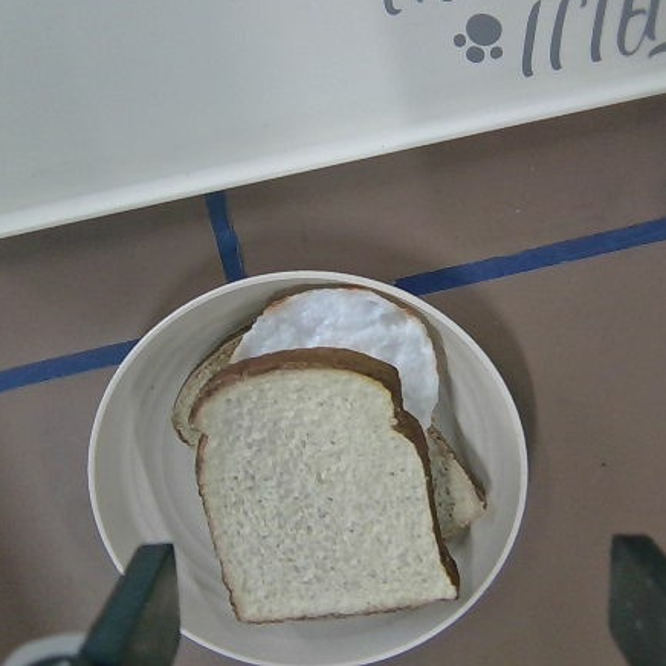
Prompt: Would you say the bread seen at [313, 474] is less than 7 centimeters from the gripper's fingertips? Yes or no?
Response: no

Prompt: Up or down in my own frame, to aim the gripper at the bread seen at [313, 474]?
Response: down

